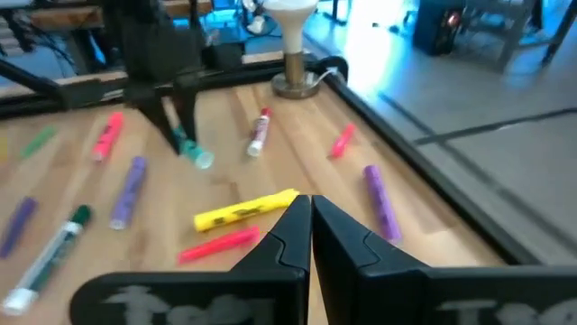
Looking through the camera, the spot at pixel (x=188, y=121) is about 1.1 feet away.
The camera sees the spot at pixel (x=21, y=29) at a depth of 4.5 feet.
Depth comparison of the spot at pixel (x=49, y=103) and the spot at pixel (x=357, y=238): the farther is the spot at pixel (x=49, y=103).
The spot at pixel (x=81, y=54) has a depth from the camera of 4.6 feet.
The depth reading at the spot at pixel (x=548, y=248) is 4.1 feet.
